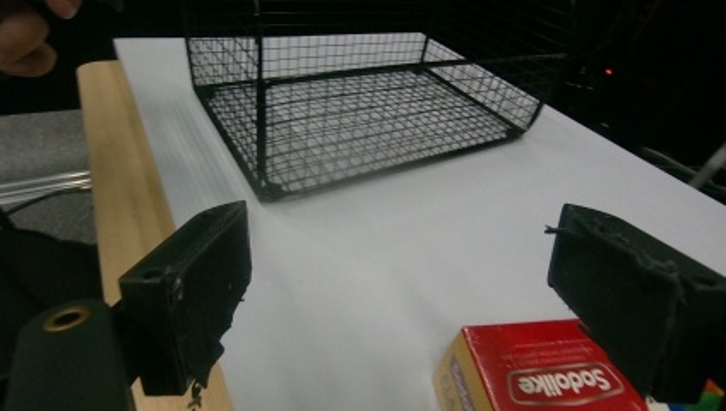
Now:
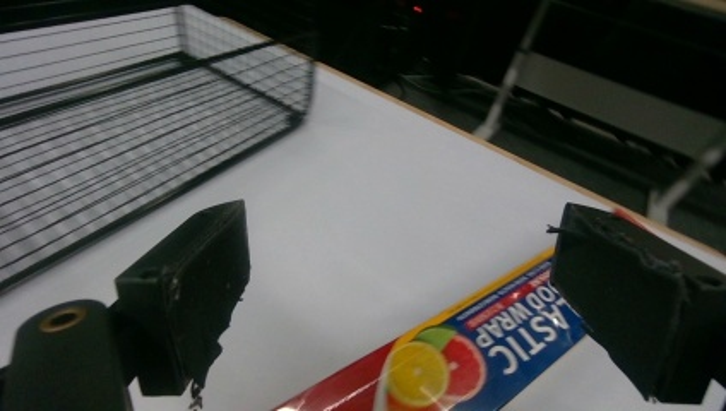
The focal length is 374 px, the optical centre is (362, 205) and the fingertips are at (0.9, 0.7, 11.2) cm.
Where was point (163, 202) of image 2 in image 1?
[390, 172]
